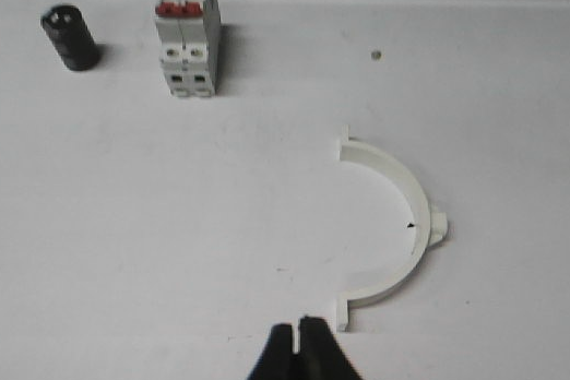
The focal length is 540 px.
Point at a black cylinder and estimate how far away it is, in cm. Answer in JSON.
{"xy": [63, 24], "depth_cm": 40.2}
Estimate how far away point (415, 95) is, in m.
0.429
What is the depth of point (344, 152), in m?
0.393
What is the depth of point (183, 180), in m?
0.395
